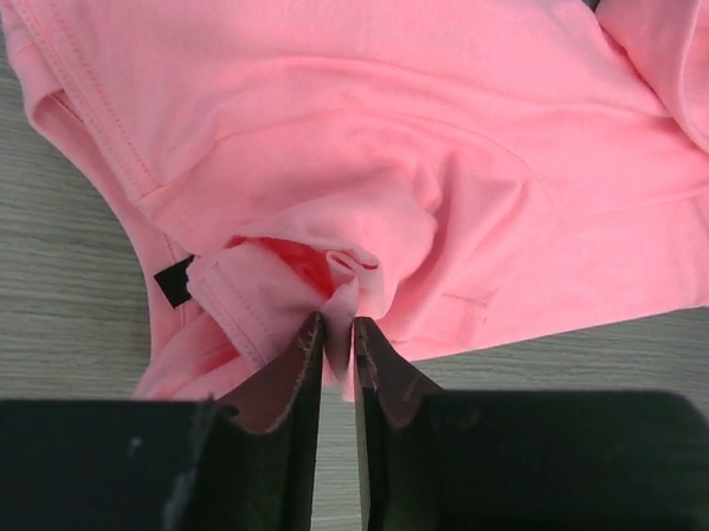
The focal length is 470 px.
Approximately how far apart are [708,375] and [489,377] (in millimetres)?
188

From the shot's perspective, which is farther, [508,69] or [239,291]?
[508,69]

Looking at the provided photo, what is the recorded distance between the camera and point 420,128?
201 millimetres

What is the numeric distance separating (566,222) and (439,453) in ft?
0.78

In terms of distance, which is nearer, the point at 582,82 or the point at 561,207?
the point at 582,82

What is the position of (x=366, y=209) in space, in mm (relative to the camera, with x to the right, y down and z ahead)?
(4, -21, 174)

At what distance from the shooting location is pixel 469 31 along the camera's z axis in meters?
0.18

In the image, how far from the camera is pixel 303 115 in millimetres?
183

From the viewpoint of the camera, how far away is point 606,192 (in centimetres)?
24.6

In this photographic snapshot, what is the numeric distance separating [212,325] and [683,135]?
0.26 meters

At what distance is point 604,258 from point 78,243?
26.3 cm

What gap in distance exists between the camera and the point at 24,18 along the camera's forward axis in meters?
0.14

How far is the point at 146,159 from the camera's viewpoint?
17.0 centimetres

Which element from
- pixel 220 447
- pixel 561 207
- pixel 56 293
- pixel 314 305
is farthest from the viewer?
pixel 561 207

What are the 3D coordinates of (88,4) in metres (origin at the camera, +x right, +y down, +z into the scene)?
(-0.088, -0.087, 0.152)

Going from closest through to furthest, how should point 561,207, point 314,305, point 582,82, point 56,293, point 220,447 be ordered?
point 220,447, point 314,305, point 56,293, point 582,82, point 561,207

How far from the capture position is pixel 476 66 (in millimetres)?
192

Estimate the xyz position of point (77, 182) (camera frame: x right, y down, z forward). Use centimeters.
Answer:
(-10.6, -3.2, 17.5)

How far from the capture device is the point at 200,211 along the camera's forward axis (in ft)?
0.60

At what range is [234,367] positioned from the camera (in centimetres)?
16.2

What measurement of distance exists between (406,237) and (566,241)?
0.374 feet

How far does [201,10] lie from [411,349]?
0.17m
